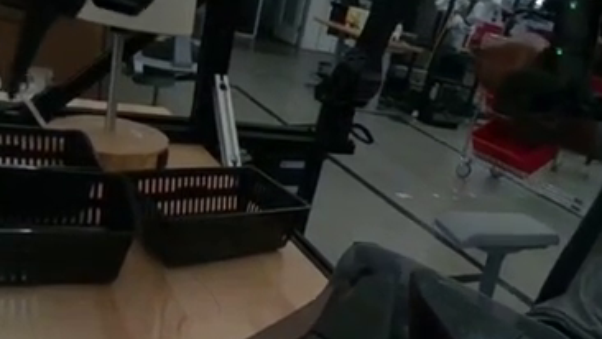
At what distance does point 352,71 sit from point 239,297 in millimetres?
529

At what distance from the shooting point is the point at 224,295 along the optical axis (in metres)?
0.465

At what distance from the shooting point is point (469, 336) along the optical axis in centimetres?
7.2

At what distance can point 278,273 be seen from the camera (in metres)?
0.521

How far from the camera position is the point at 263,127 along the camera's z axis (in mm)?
914

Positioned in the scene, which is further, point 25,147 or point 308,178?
point 308,178

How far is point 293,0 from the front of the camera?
16.416ft

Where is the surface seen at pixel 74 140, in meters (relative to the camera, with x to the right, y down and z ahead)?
(-0.239, -0.029, 0.601)

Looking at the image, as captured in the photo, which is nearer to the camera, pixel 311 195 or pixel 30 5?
pixel 30 5

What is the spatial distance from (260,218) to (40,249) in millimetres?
189

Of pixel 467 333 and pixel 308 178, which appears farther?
pixel 308 178

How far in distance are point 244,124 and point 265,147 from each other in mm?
52

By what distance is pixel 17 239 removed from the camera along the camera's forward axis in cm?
39.9

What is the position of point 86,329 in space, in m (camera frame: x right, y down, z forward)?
(-0.152, 0.115, 0.390)

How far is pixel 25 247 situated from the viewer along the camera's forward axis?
15.91 inches

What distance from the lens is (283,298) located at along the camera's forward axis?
1.579 feet

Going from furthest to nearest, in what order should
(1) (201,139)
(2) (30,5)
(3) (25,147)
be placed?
(1) (201,139), (3) (25,147), (2) (30,5)

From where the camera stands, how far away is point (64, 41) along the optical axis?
2.493 meters

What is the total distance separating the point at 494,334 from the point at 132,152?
0.613 metres

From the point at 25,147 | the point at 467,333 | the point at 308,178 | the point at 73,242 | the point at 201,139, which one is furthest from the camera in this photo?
the point at 308,178

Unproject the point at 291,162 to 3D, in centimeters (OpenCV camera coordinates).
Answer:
(-1.2, -1.1, 91.6)

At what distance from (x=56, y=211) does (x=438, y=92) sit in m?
4.039

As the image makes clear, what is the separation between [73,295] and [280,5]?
16.008ft
